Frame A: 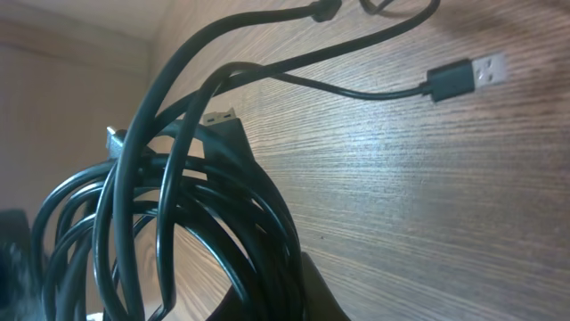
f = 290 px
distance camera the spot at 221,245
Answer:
79mm
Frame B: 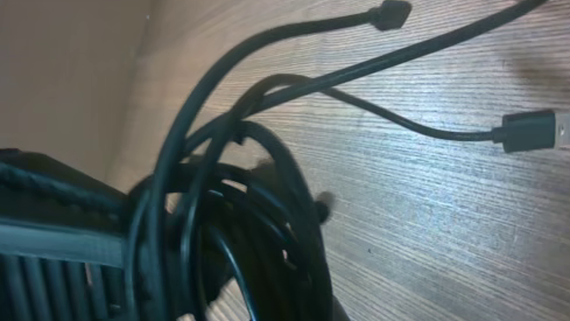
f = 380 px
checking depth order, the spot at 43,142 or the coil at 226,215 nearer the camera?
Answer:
the coil at 226,215
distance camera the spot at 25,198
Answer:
106mm
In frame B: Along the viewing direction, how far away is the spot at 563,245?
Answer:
140mm
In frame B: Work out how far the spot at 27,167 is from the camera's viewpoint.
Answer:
118mm
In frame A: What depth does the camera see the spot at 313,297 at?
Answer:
63mm
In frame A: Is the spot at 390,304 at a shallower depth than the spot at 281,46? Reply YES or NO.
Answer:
YES
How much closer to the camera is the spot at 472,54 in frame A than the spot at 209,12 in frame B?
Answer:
383mm
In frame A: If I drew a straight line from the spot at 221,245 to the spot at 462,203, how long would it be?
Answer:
127mm
